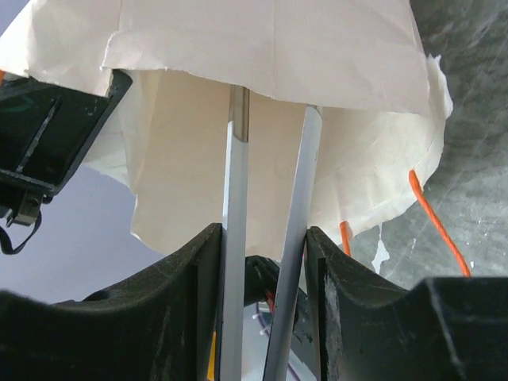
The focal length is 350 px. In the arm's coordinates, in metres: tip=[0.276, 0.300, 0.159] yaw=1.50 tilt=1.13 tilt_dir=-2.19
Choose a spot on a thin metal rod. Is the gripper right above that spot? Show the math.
Thin metal rod: pixel (303, 180)
Spot straight below the gripper: (478, 176)
Offset right in the image ≈ 0.009 m, after correcting for the viewing angle (in raw pixels, the point is left of the landing spot)
Offset up in the image ≈ 0.025 m
Image right, in the arm's axes = (cos(yaw), sin(yaw)) = (cos(1.50), sin(1.50)) = (0.071, 0.997)
Image up, in the arm's axes = (-sin(yaw), cos(yaw)) = (-0.997, 0.071)
Move = offset right * image right + offset up * image up = 0.009 * (0.071, 0.997) + 0.025 * (-0.997, 0.071) = (-0.024, 0.011) m
Goal = tip + move = (0.276, 0.300) + (-0.024, 0.011) = (0.252, 0.311) m
Length of the move = sqrt((-0.024)^2 + 0.011^2) = 0.026 m
Lined up (within 0.02 m)? 0.026 >= 0.02, so no
